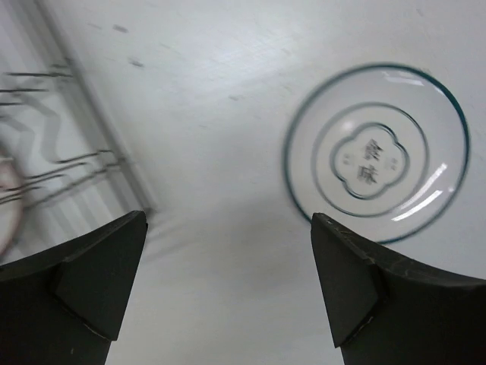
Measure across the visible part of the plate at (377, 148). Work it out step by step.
Physical size ≈ 19.0 cm
Edges: (292, 122), (464, 177)
Apparent size = √((464 − 292)² + (177 − 122)²) = 181 px
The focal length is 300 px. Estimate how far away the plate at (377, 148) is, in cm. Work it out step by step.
Distance = focal length × physical size ÷ apparent size = 300 × 19.0 ÷ 181 = 31.5 cm
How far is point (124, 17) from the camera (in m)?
0.29
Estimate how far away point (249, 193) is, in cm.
32.4
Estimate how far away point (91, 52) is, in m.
0.30
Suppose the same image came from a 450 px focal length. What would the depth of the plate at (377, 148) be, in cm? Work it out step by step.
Distance = focal length × physical size ÷ apparent size = 450 × 19.0 ÷ 181 = 47.2 cm
